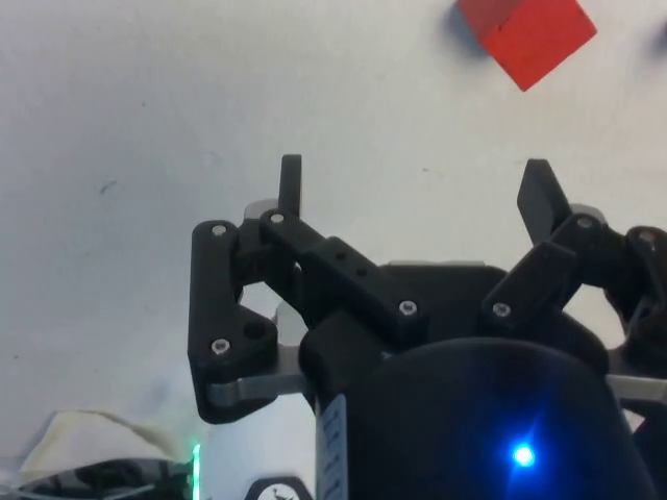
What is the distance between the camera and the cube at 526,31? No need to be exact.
34 cm.
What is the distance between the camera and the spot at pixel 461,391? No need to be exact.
11 cm.
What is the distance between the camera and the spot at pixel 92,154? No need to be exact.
42 cm.
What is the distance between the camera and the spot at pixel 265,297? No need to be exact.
54 cm.
